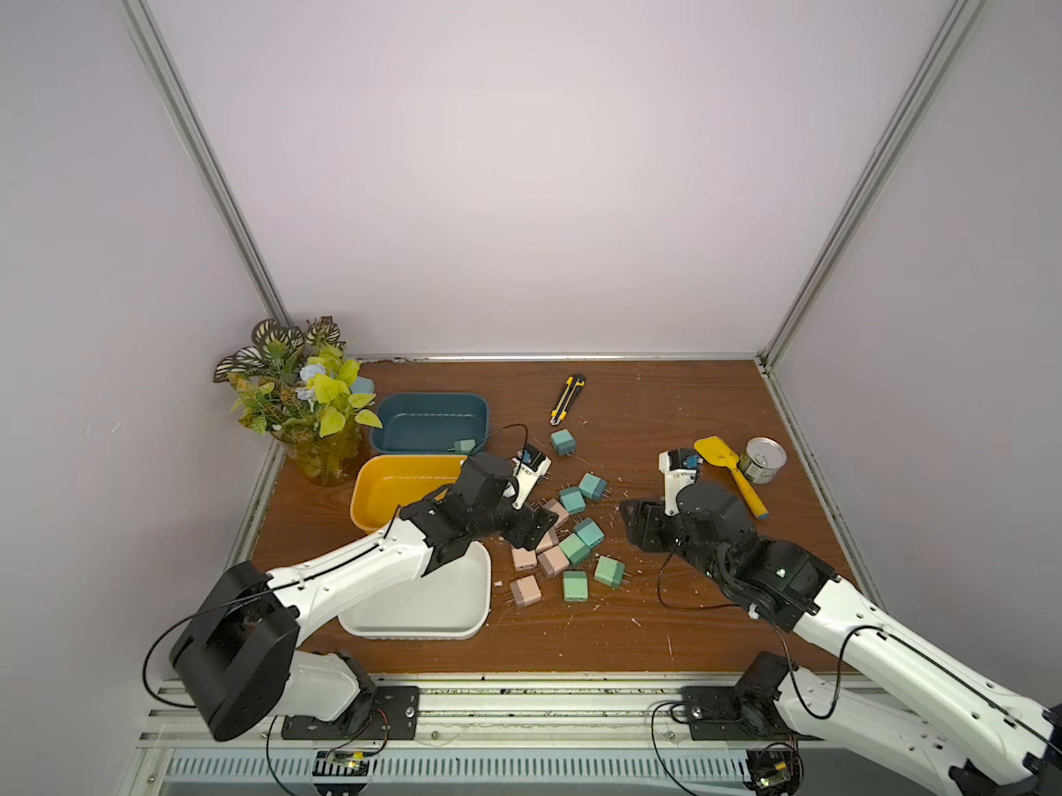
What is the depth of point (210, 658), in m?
0.441
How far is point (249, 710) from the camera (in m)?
0.427
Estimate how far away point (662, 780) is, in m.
0.701
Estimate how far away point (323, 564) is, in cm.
49.6
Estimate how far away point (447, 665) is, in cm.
80.3
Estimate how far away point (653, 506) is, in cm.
66.7
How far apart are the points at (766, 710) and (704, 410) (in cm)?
63.3
